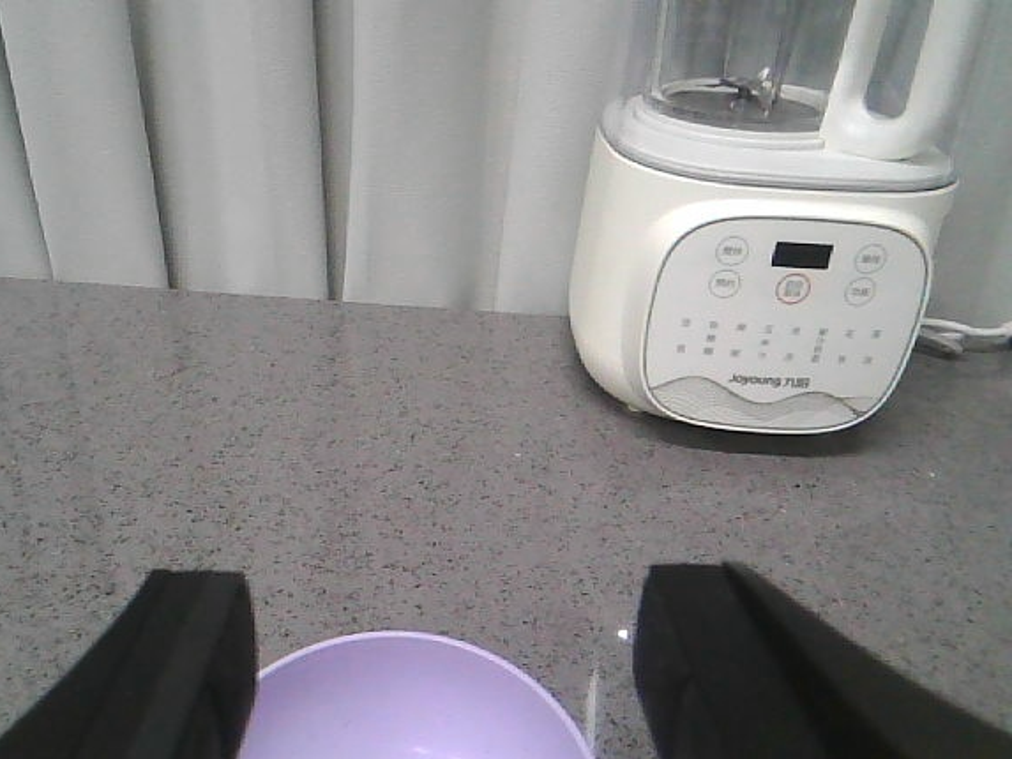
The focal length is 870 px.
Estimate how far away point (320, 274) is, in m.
0.702
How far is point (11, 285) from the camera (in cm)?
70.4
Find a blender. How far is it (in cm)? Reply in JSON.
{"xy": [770, 186], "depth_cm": 46.7}
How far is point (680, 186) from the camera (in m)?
0.473
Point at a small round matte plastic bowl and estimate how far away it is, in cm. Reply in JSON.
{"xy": [389, 740], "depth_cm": 32.3}
